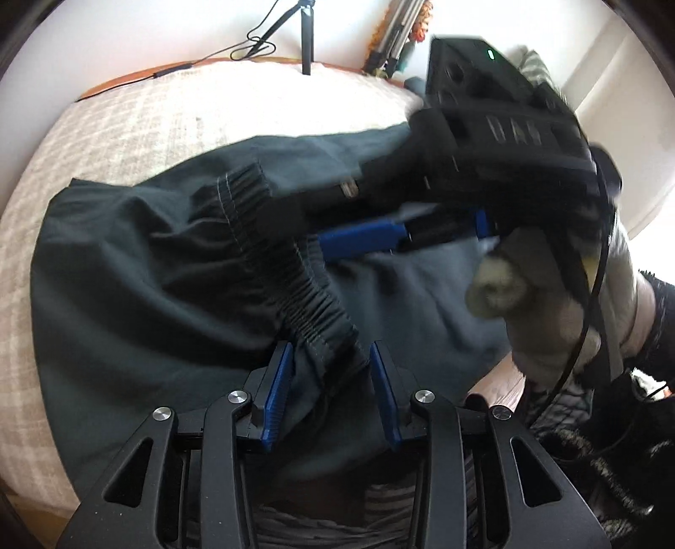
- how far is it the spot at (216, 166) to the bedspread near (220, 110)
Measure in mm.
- 128 mm
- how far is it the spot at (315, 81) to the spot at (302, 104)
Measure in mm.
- 127 mm
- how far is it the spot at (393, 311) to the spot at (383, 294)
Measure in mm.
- 13 mm
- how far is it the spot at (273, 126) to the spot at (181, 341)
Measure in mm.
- 228 mm
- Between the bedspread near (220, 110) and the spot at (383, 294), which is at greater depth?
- the bedspread near (220, 110)
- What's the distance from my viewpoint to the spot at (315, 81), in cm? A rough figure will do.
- 35 cm
